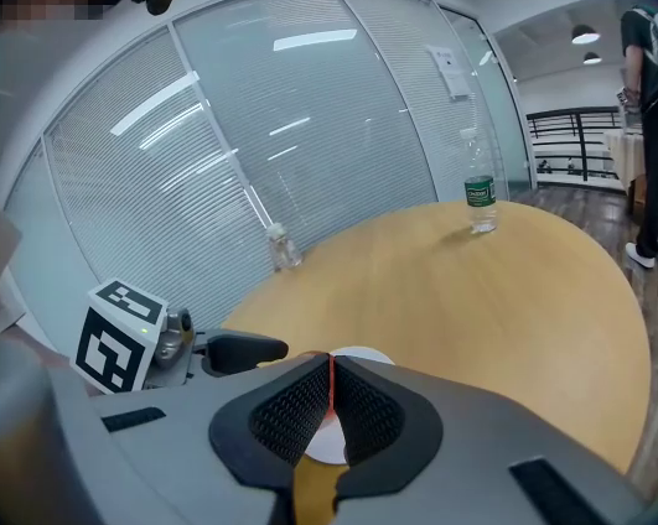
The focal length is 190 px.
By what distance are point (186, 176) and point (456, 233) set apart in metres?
1.103

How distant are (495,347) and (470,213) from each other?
318mm

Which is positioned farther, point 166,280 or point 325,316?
point 166,280

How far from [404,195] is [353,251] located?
725 mm

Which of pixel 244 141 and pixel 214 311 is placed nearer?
pixel 244 141

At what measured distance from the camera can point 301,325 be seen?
38.6cm

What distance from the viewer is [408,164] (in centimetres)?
102.8

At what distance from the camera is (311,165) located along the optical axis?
0.884 m

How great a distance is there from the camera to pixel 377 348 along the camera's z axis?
0.822 feet

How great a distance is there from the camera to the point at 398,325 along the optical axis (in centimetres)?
27.0

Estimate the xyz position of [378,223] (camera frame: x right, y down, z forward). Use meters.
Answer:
(0.200, -0.158, 0.731)

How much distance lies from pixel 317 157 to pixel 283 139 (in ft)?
0.644

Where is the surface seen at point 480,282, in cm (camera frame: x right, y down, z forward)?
(24.4, 3.3, 25.2)

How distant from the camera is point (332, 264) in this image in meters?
0.588

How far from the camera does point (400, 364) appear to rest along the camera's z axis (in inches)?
8.34

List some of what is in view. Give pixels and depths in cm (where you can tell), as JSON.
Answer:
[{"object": "green label", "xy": [476, 191], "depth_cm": 31.3}, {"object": "small glass jar", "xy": [279, 245]}, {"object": "plate", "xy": [362, 357]}]

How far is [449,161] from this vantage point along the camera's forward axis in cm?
111.0

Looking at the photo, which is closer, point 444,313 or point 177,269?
point 444,313
